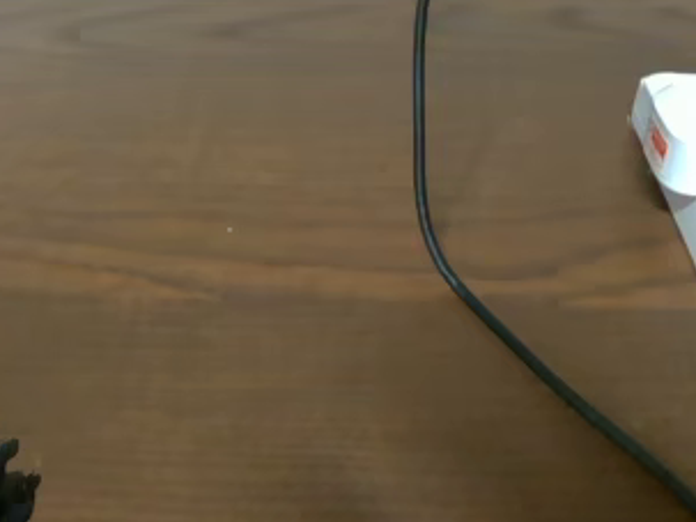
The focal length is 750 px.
depth from camera for the spot at pixel (462, 329)
Give it in mm. No need to be exact. Answer: The camera is 286 mm from the spot at pixel (462, 329).
What distance separates the spot at pixel (405, 309) from the camera? Give it in mm. No need to be exact. Answer: I'd say 295 mm.
Length of the straight line joining the spot at pixel (230, 240) and the spot at pixel (400, 316)? Give it in mm. No need to be exact. Answer: Roughly 88 mm.
